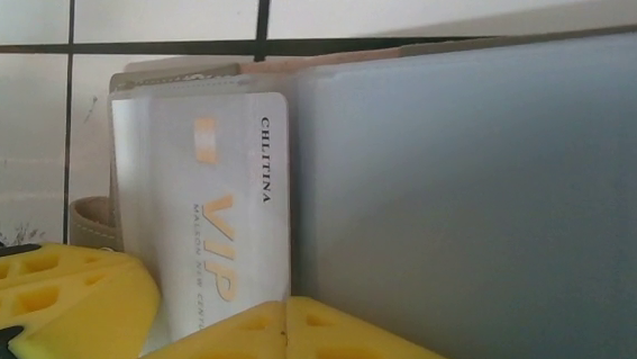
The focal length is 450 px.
Operator: So is the frosted grey sheet at 456,223 left of the fingers, or right of them? Answer in a sentence.
Robot: I'm going with right.
Operator: Up or down, and how much, to bring the fingers in line with the frosted grey sheet at 456,223 in the wrist camera picture? Give it in mm. Answer in a sentence.
Robot: The frosted grey sheet at 456,223 is 28 mm up.
